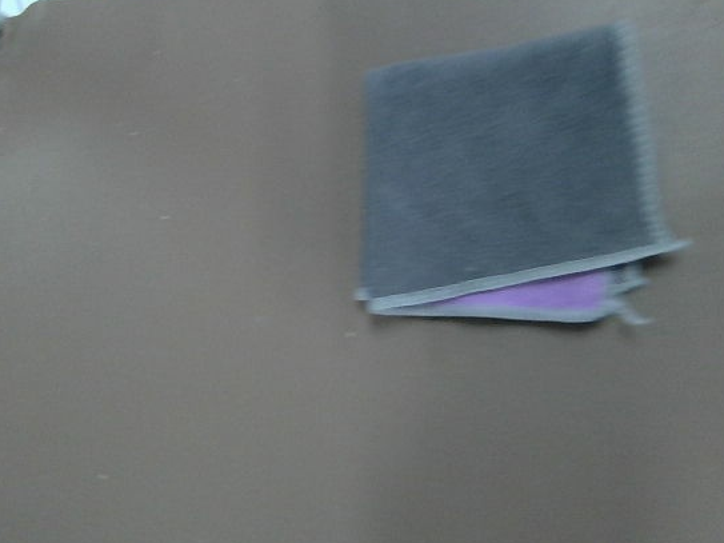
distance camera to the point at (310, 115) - 323 mm.
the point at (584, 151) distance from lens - 281 mm.
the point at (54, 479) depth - 335 mm.
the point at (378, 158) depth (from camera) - 309 mm.
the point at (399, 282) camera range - 293 mm.
